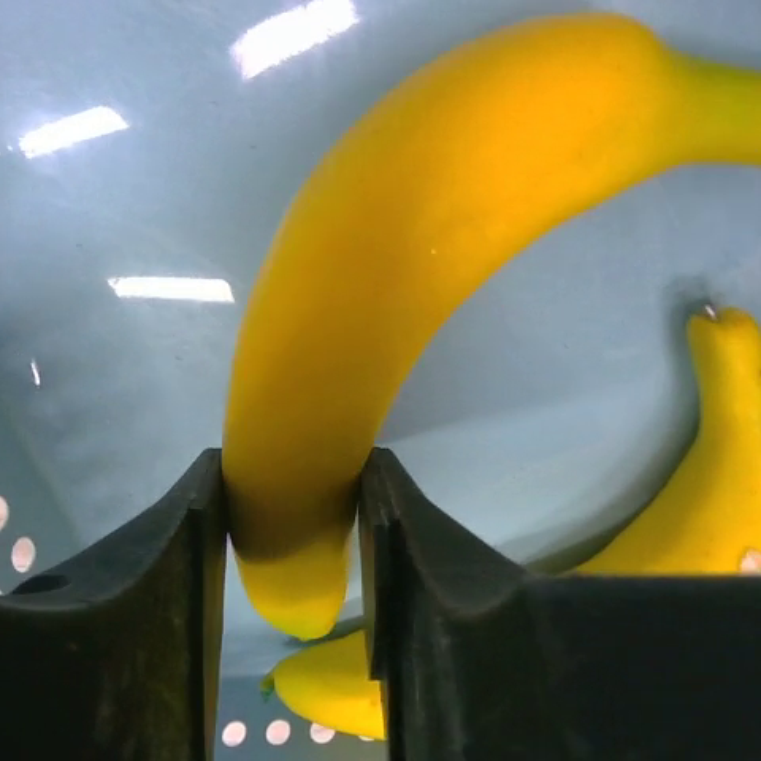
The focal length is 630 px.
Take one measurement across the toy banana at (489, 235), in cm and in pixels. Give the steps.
True span ≈ 10.7 cm
Edge pixels: (226, 486), (682, 54)
Span in pixels = √((682 − 226)² + (486 − 54)²) = 628 px
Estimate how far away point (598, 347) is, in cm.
13.8
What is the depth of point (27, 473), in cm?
16.1
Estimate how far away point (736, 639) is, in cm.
3.2
